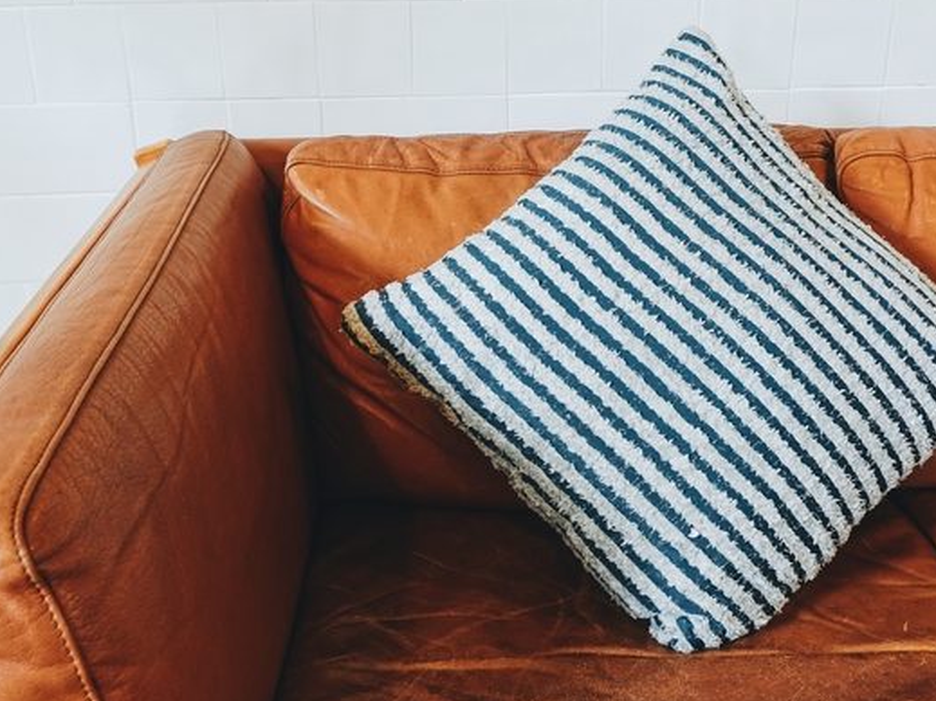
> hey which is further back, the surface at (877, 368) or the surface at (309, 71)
the surface at (309, 71)
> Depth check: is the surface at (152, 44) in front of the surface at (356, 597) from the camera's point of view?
no
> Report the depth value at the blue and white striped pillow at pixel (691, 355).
approx. 1.19 meters
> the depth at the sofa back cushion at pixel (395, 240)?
approx. 1.34 meters
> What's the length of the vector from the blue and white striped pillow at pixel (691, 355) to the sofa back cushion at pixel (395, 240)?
approx. 0.31 meters
